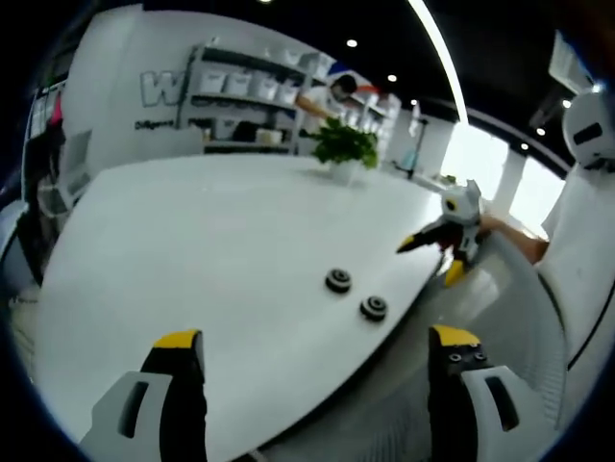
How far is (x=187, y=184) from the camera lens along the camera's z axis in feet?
1.88

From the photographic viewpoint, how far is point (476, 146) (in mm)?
3299

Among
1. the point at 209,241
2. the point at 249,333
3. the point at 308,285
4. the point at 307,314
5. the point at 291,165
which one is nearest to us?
the point at 249,333

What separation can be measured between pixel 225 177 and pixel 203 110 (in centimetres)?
214.4

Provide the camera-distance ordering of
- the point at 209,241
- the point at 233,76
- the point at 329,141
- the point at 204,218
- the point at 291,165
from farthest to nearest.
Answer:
1. the point at 233,76
2. the point at 291,165
3. the point at 329,141
4. the point at 204,218
5. the point at 209,241

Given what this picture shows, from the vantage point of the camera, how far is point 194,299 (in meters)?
0.23

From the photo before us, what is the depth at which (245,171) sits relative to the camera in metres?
0.81

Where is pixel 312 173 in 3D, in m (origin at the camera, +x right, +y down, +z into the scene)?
(-0.002, -0.315, 1.004)

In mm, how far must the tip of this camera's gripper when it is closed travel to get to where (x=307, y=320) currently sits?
145

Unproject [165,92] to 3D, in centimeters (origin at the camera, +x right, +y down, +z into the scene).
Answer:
(-175.0, -169.9, 149.3)

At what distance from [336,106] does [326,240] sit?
65.38 inches

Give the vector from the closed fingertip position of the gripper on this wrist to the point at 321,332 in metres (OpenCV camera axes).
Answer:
(0.007, 0.063, 0.123)

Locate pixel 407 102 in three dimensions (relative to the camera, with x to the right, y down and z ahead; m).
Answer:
(2.351, -3.310, 3.894)

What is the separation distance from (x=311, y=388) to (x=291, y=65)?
2749 mm

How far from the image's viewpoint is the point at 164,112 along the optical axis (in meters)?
1.64

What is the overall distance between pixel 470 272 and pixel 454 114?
17.699 ft

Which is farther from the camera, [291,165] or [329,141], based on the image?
[291,165]

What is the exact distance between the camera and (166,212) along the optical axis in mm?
397

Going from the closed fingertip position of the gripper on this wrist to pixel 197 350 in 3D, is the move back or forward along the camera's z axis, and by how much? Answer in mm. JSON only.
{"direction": "back", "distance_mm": 38}

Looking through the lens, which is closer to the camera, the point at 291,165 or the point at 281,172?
the point at 281,172

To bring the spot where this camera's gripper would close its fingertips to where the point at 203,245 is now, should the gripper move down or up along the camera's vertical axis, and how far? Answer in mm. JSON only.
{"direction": "up", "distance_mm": 41}

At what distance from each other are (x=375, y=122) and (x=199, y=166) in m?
3.84

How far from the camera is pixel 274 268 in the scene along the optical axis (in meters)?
0.33

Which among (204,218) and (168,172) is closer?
(204,218)

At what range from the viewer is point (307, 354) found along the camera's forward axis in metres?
0.21

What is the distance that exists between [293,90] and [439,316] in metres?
2.66

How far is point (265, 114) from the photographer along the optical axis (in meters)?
2.53
